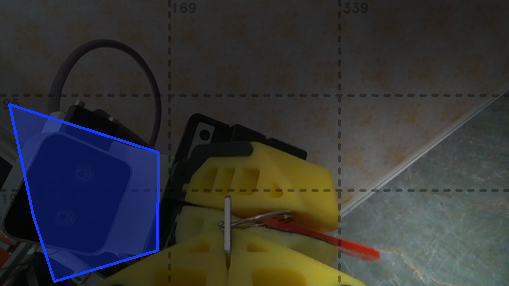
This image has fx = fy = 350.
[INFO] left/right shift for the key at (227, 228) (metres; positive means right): -0.001
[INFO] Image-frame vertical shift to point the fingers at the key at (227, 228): up
